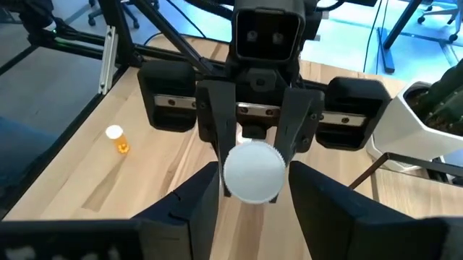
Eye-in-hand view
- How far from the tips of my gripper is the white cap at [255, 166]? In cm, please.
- 1.1 centimeters
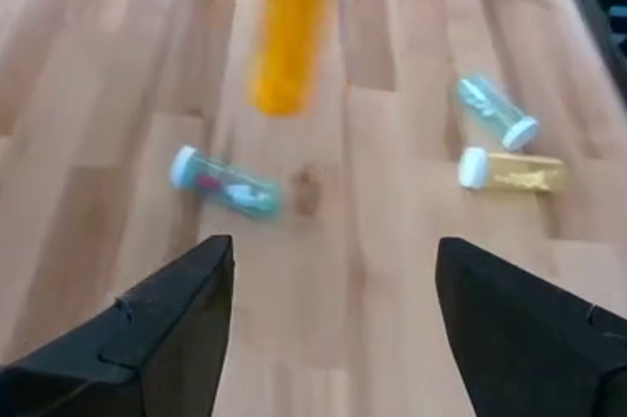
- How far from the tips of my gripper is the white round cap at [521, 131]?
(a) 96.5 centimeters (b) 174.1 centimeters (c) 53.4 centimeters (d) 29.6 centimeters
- d
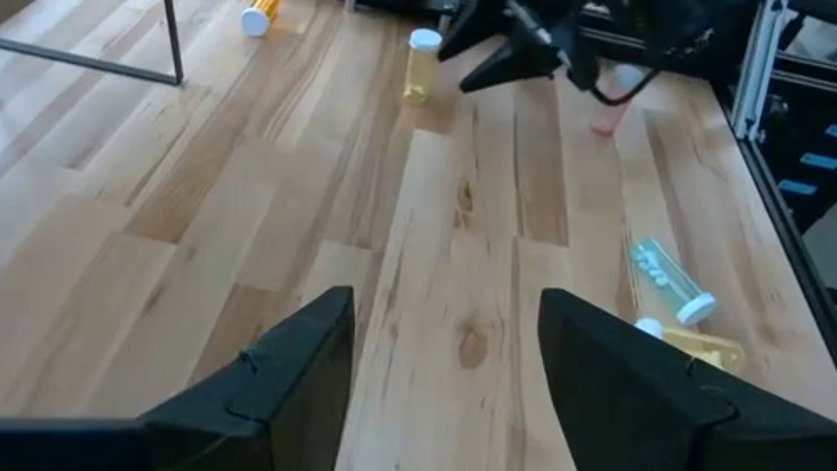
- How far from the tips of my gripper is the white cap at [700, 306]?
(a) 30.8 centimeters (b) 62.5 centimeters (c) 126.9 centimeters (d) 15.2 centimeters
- a
